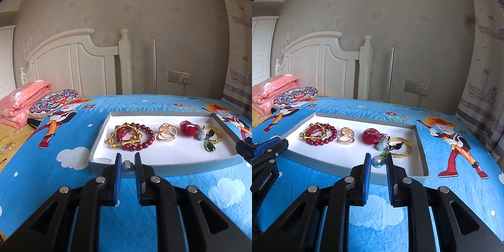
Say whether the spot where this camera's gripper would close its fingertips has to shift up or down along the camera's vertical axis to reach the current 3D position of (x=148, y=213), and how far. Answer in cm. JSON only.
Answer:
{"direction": "down", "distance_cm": 6.9}

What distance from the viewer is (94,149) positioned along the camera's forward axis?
180 mm

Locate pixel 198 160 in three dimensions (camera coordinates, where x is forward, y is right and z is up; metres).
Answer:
(0.177, 0.128, -0.061)

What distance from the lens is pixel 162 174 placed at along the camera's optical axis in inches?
6.14

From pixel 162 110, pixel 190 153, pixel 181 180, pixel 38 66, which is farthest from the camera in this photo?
pixel 38 66

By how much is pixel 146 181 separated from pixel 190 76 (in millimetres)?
869

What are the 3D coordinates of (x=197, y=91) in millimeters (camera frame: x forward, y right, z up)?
(742, 526, 260)

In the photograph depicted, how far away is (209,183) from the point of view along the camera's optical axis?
5.33 inches

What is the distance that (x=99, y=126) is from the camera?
29.9 centimetres

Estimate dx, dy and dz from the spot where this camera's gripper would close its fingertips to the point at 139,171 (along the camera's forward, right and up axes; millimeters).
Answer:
(-45, 8, 2)

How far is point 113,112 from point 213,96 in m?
0.836

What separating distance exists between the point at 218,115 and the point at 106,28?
3.021 feet

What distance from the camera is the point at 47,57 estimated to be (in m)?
0.862

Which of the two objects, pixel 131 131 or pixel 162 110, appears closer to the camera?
pixel 131 131

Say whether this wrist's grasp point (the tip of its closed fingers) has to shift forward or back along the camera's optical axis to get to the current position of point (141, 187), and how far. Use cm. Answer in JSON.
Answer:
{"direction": "back", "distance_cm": 6.2}

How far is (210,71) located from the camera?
63.8cm

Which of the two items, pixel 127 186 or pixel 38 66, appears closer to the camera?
pixel 127 186

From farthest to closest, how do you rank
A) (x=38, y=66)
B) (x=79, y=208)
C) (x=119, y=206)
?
1. (x=38, y=66)
2. (x=119, y=206)
3. (x=79, y=208)

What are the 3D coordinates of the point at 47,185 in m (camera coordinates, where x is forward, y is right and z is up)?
(0.147, -0.129, -0.096)

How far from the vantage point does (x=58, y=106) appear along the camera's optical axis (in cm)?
59.3

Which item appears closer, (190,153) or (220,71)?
(190,153)

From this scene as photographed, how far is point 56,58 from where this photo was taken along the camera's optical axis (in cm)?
85.2

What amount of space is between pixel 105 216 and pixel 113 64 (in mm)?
864

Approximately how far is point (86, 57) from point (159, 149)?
2.975 feet

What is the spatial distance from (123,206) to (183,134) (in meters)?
0.193

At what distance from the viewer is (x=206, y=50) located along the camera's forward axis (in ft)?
1.886

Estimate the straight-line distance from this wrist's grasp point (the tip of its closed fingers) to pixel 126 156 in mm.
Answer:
74
